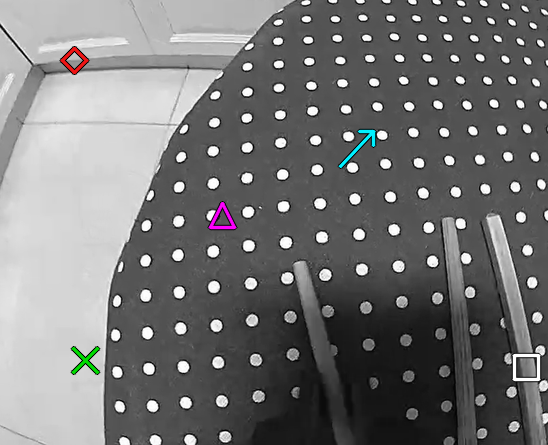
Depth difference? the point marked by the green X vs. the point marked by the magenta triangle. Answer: about 65 cm
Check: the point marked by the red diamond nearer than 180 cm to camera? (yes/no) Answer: yes
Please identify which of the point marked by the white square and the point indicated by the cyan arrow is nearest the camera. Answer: the point marked by the white square
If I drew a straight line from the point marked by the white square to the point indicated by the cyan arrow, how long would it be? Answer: about 9 cm
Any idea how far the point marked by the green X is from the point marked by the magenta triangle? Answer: about 80 cm
